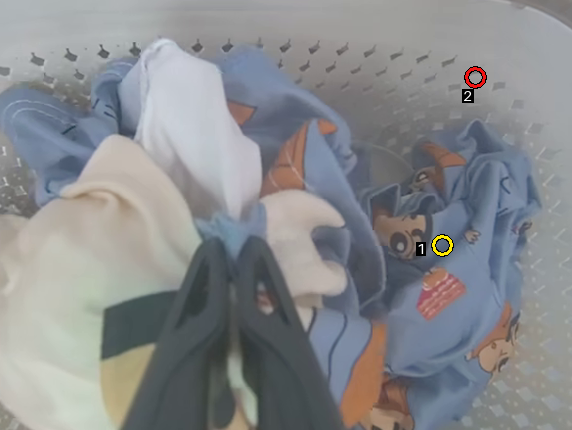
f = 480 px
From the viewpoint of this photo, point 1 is 189mm away.
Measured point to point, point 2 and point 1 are 73mm apart.
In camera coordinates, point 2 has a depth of 204mm.
